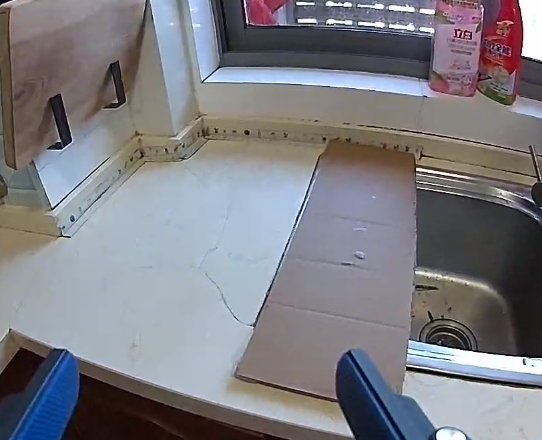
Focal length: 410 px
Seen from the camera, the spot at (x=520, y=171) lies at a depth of 677 millimeters.
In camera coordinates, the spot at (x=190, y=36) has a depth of 723 millimeters.
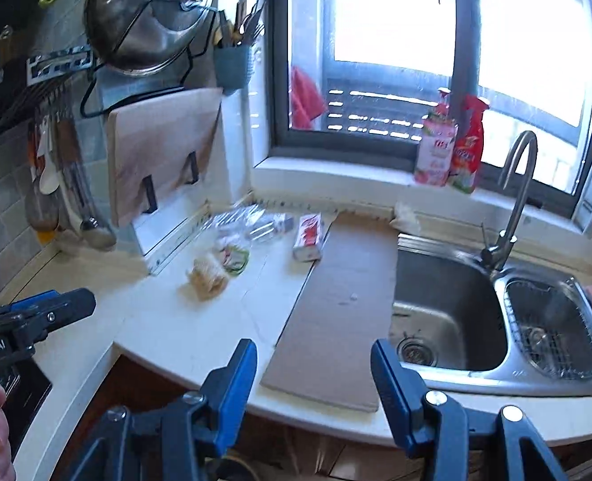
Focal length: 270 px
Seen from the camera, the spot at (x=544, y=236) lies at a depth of 546 millimeters.
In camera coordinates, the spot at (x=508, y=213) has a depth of 572 millimeters.
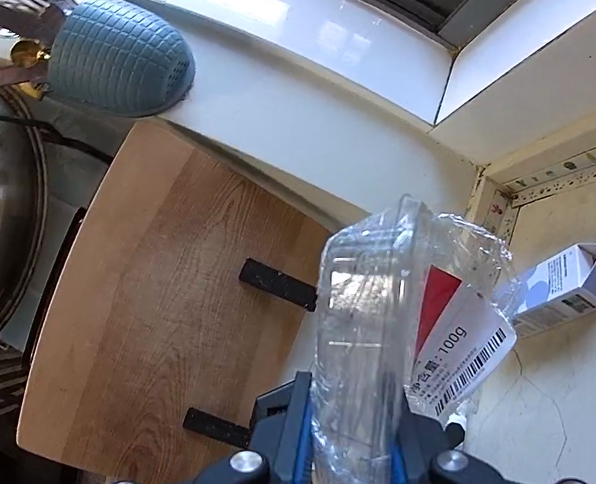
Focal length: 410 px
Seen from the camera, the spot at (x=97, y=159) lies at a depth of 389 millimeters.
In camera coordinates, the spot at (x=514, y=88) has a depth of 264 millimeters.
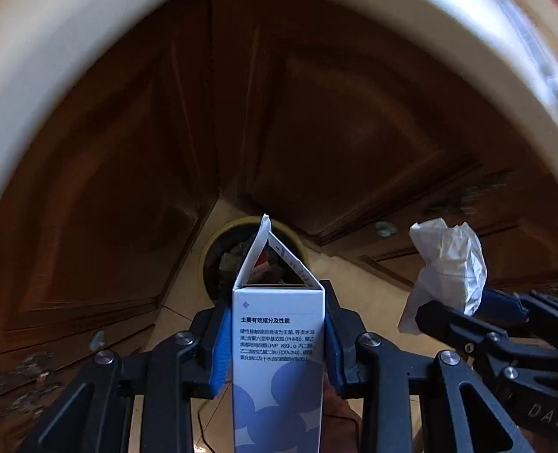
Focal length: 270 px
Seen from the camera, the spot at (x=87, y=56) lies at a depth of 100 millimeters.
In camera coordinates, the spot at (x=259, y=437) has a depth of 79 millimeters.
